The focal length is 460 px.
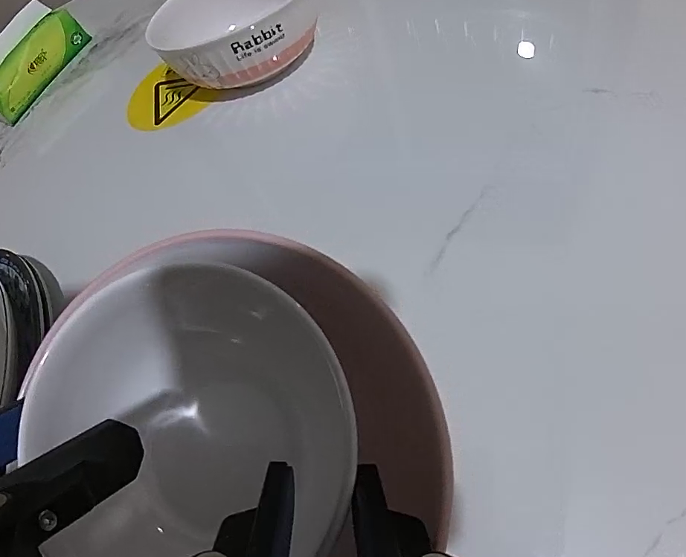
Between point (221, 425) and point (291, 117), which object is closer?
point (221, 425)

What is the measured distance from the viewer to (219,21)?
29.7 centimetres

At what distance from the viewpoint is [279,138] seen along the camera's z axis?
0.26 meters

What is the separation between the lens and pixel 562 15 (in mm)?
273

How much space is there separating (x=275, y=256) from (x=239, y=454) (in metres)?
0.08

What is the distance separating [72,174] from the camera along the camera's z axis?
12.09 inches

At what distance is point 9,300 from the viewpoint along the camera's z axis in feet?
0.71

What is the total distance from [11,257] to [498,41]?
0.35 meters

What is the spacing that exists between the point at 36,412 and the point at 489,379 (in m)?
0.17

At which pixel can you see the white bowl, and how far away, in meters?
(194, 376), 0.155 meters

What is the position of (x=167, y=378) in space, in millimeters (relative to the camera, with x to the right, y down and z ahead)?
(-64, 35, 154)

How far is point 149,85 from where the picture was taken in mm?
330

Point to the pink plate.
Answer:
(393, 361)

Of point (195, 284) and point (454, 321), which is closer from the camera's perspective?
point (195, 284)

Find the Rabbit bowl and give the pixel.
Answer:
[231,22]

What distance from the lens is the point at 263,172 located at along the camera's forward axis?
25.5 cm

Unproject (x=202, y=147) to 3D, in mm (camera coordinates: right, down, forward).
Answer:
(-89, -87, 277)

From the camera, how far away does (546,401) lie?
172 mm

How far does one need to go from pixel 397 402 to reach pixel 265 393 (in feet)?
0.19

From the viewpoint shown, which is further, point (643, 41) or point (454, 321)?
point (643, 41)
